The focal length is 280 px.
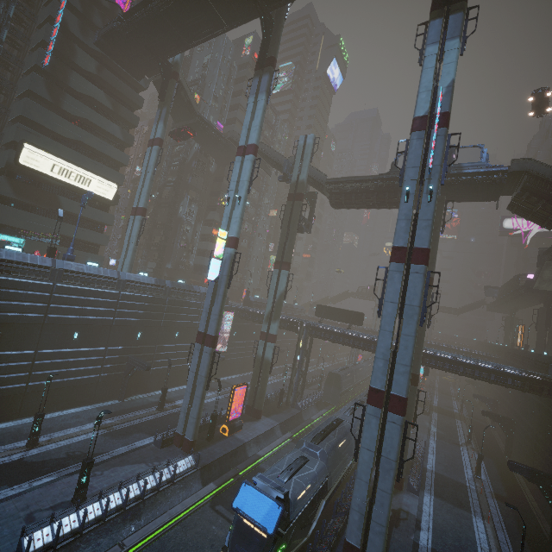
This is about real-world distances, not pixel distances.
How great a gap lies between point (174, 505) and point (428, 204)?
25.7 metres

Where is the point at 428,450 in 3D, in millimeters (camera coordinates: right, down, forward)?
(18495, 21219, 33531)

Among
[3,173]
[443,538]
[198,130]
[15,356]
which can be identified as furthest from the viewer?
[198,130]

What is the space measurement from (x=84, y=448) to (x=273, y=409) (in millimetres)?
21601

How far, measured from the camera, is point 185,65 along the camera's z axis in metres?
54.2

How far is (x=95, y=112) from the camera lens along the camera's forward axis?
35781mm

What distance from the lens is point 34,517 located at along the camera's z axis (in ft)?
50.0

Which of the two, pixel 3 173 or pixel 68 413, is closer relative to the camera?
pixel 68 413

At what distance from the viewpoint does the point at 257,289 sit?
251 feet

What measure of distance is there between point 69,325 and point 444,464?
42.0 metres

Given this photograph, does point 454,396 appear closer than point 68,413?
No

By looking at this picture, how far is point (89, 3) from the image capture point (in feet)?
111

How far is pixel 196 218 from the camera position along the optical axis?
53156 mm

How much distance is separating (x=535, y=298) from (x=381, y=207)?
121ft

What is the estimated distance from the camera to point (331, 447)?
70.7ft

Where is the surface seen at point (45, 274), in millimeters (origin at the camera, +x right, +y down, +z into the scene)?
(-20324, -114, 24312)

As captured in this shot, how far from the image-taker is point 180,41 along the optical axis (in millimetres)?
31719

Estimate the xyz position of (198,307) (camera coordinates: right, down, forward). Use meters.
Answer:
(-11.02, 4.49, 39.41)

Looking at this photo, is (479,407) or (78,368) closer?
(78,368)

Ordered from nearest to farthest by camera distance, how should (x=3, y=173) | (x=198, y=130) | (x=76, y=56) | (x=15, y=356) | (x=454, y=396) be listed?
1. (x=15, y=356)
2. (x=3, y=173)
3. (x=76, y=56)
4. (x=198, y=130)
5. (x=454, y=396)

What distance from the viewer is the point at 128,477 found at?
19578 mm

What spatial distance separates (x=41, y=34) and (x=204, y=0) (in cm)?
2007

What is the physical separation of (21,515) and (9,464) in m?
5.22
